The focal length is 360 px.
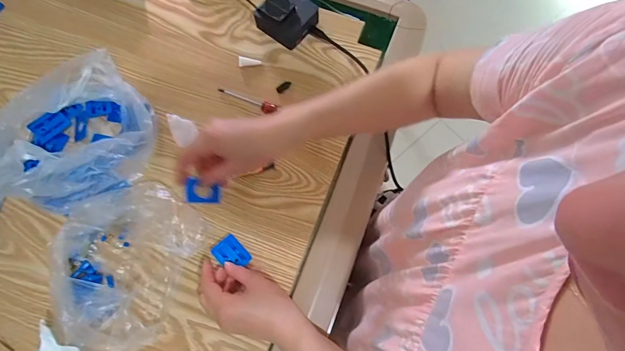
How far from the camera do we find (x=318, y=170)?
50.5cm

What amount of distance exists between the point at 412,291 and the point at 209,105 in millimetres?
381

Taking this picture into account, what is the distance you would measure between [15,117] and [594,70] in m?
0.599

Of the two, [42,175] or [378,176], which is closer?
[42,175]

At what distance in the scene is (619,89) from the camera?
21.9 cm

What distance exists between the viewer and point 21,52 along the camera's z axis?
0.565m

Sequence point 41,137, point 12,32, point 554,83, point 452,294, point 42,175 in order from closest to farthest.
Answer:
1. point 554,83
2. point 452,294
3. point 42,175
4. point 41,137
5. point 12,32

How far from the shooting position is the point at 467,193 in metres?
0.317

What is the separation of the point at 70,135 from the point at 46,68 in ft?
0.424

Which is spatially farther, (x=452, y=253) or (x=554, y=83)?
(x=452, y=253)

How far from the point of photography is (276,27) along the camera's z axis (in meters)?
0.541

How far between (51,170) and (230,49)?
0.298m

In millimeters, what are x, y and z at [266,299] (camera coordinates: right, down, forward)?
(-50, 136, 391)

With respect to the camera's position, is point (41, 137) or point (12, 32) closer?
point (41, 137)

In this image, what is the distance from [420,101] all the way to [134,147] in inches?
14.23

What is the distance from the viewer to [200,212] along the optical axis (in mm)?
481

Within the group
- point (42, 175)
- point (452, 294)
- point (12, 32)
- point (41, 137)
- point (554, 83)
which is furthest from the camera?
point (12, 32)

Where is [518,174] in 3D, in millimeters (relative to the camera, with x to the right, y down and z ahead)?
(161, -1, 279)

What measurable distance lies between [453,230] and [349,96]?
18.1cm

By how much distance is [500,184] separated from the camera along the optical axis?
0.290m

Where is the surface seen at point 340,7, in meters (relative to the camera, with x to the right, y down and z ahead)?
(0.046, -0.282, 0.598)

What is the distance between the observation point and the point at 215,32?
22.58 inches

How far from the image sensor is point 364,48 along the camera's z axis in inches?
22.23
